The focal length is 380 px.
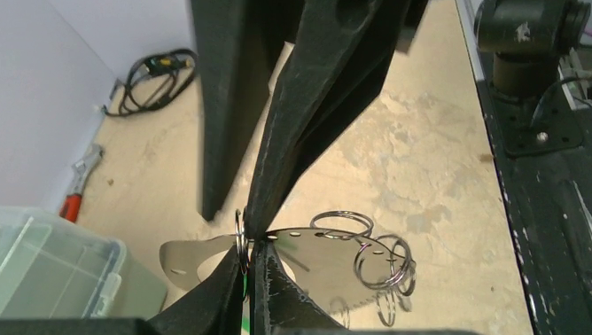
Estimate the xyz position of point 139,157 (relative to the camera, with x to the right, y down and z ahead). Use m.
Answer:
(-0.286, -0.019, 0.681)

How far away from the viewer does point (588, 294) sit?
33.0 cm

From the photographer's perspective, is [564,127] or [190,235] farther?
[190,235]

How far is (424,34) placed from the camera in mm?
603

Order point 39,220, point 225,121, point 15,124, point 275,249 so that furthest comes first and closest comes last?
point 15,124
point 39,220
point 275,249
point 225,121

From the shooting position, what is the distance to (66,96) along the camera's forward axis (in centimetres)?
76.3

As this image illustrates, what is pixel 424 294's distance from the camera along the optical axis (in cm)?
37.8

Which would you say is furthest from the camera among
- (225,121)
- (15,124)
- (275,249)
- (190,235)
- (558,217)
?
(15,124)

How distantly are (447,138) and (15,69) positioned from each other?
737mm

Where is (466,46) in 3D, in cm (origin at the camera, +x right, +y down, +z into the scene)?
(23.9, -17.0, 55.7)

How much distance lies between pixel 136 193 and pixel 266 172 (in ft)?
1.875

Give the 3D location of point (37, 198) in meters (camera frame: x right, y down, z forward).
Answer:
(-0.477, 0.057, 0.669)

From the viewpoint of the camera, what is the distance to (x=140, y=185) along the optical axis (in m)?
0.631

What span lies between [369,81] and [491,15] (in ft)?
0.991

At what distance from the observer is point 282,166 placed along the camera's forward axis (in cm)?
11.4

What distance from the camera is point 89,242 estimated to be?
0.380 metres

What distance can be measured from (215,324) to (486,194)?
0.410m

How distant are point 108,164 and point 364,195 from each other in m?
0.499

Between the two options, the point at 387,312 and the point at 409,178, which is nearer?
the point at 387,312

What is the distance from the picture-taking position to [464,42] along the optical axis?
1.845 feet

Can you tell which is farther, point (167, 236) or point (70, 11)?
point (70, 11)

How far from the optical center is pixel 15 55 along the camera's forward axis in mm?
673
